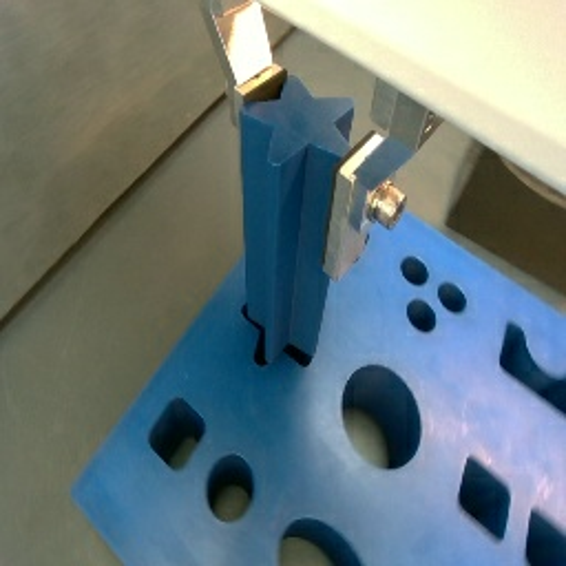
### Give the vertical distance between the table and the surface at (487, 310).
50 millimetres

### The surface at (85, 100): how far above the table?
52 millimetres

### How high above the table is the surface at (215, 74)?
19 millimetres

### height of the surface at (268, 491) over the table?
50 millimetres

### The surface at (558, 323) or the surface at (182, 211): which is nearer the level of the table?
the surface at (182, 211)

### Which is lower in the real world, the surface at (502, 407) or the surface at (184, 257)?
the surface at (184, 257)

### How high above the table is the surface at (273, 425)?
50 millimetres

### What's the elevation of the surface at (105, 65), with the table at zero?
60 millimetres

